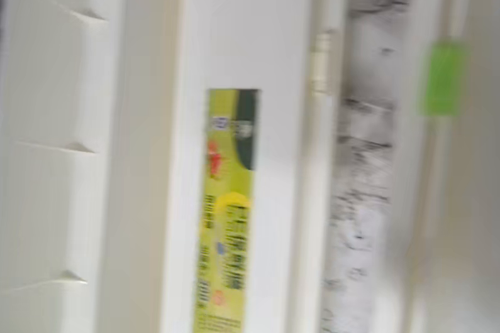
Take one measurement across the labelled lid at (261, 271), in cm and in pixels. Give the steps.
Real size ≈ 8.7 cm
Edges: (166, 264), (323, 276)
Size in pixels = sqrt((323 - 166)^2 + (276 - 264)^2) = 157 px
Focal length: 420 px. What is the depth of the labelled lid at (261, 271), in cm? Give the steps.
Distance = focal length * real size / size in pixels = 420 * 8.7 / 157 = 23.3 cm
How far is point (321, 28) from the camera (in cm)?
21.8
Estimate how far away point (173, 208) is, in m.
0.24
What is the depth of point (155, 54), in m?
0.23
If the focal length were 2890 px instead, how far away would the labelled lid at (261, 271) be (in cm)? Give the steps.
Distance = focal length * real size / size in pixels = 2890 * 8.7 / 157 = 160.1 cm
